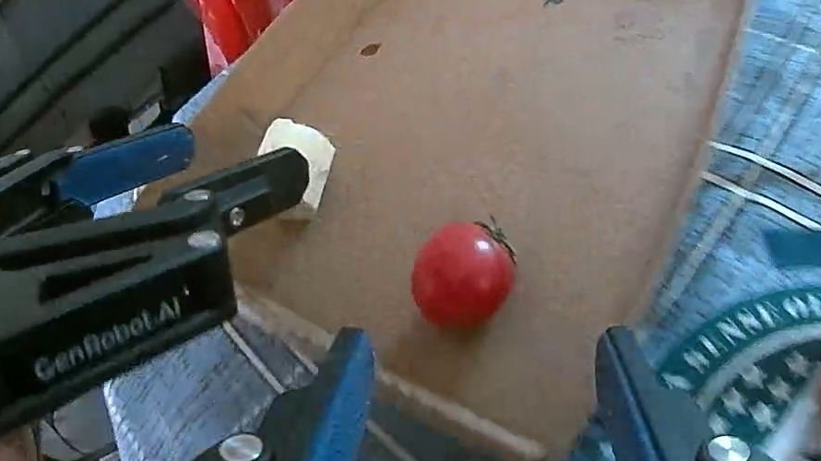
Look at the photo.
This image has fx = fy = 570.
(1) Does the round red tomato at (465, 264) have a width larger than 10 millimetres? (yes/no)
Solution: Yes.
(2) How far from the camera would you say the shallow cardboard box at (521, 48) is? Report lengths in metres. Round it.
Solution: Close to 0.25 metres.
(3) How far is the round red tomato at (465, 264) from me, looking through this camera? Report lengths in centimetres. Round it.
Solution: That's 17 centimetres.
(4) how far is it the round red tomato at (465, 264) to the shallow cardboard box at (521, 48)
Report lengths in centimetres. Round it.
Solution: I'd say 12 centimetres.
